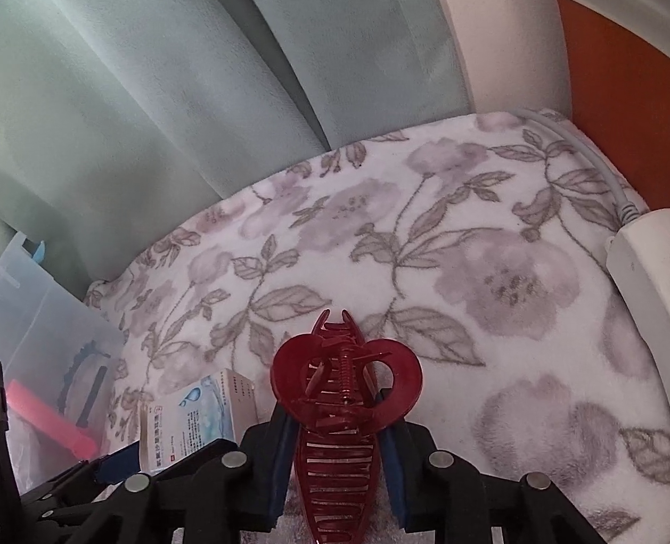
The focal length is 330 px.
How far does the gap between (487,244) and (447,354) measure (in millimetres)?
66

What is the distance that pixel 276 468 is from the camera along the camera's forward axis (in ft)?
0.234

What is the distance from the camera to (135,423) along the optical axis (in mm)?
209

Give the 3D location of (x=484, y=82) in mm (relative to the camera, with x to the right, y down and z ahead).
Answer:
(126, -167, 226)

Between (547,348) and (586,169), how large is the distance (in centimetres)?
13.1

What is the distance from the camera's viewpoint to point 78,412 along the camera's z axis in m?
0.212

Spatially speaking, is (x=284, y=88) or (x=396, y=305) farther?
(x=284, y=88)

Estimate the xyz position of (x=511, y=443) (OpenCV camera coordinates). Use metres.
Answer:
(0.070, 0.065, 0.102)

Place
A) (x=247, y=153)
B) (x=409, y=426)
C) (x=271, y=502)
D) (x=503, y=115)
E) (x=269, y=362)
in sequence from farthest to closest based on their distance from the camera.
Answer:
(x=247, y=153) > (x=503, y=115) > (x=269, y=362) > (x=409, y=426) > (x=271, y=502)

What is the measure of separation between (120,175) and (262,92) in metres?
0.167

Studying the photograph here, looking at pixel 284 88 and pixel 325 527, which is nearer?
pixel 325 527

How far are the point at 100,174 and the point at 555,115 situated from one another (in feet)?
1.352

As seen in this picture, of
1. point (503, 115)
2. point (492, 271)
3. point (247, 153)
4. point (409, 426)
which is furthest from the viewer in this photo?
point (247, 153)

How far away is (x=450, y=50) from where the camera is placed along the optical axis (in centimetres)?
20.8

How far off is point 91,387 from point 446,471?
319 millimetres

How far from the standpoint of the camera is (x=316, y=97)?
0.230 metres

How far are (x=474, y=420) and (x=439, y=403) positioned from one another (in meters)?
0.018

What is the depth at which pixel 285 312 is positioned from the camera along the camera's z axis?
0.202 meters

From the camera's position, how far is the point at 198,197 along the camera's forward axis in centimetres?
31.1

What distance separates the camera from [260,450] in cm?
7.8

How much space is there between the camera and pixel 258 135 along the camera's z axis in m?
0.252

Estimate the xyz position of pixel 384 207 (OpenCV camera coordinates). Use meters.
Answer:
(0.033, -0.044, 0.218)

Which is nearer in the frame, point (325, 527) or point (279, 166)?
point (325, 527)
